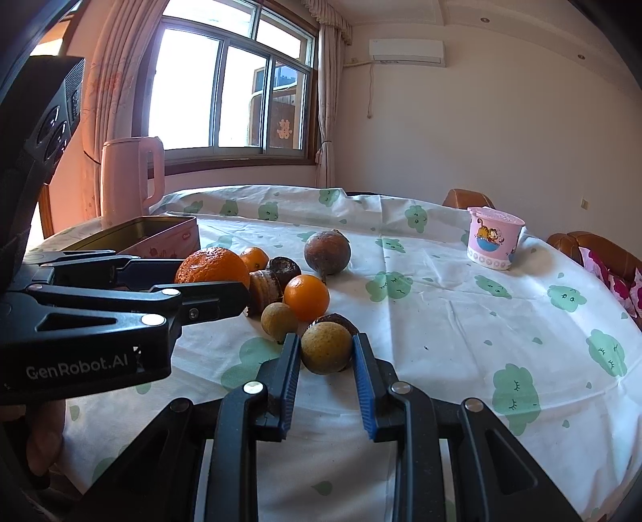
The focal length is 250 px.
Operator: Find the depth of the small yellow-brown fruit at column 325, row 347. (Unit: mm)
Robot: roughly 107 millimetres
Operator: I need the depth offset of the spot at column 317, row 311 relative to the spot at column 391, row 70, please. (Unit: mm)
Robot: roughly -1645 millimetres
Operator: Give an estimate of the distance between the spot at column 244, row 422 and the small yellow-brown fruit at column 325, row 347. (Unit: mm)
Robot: roughly 55 millimetres
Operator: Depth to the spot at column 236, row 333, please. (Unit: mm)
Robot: roughly 171 millimetres
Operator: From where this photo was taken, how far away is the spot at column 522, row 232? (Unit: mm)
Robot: roughly 347 millimetres
